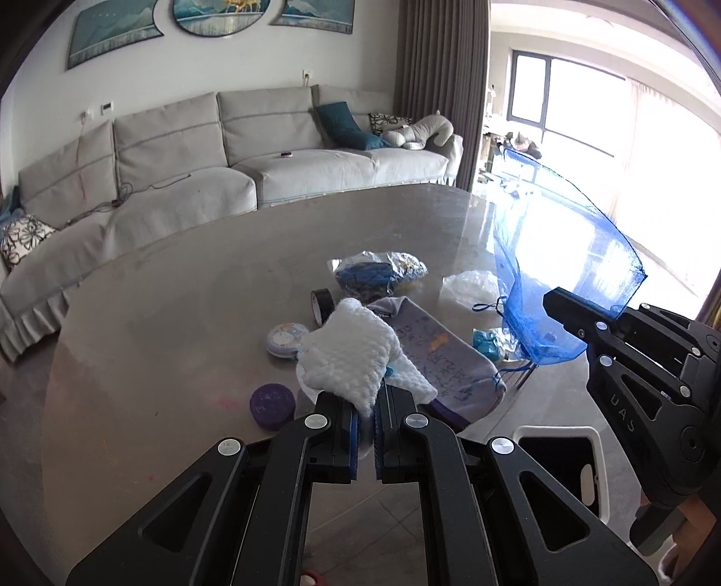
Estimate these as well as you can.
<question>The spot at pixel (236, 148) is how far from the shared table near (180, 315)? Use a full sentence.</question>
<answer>The segment joining the shared table near (180, 315) and the spot at pixel (236, 148) has a length of 158.7 centimeters.</answer>
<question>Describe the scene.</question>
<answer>A two-jawed black gripper holds a white textured cloth over a large table in a bright living room. Several small items, including a roll of tape and some shiny packaging, lie on the table, and a second gripper on the right holds a mesh bag. Behind the table are a long couch, a curtain and a window.</answer>
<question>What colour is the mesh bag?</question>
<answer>Bright blue</answer>
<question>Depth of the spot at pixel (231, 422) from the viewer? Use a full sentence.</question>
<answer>The spot at pixel (231, 422) lies at roughly 23.5 centimeters from the camera.</answer>
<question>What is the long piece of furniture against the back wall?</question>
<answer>It is a sofa.</answer>
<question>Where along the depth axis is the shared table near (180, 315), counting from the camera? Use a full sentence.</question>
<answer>The camera is separated from the shared table near (180, 315) by 34.6 centimeters.</answer>
